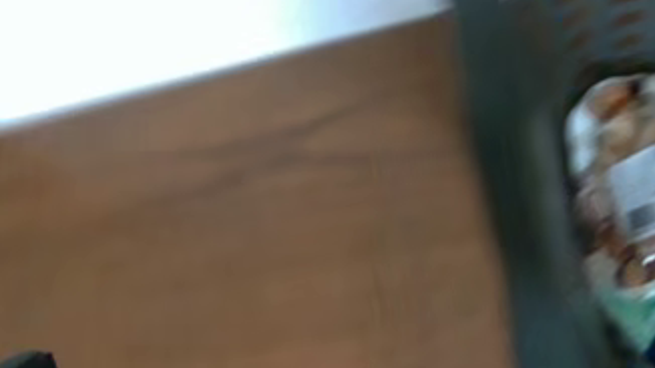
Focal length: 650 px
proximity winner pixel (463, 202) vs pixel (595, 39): pixel (595, 39)
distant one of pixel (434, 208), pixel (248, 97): pixel (248, 97)
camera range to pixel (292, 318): 53.2 centimetres
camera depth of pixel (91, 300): 61.0 centimetres
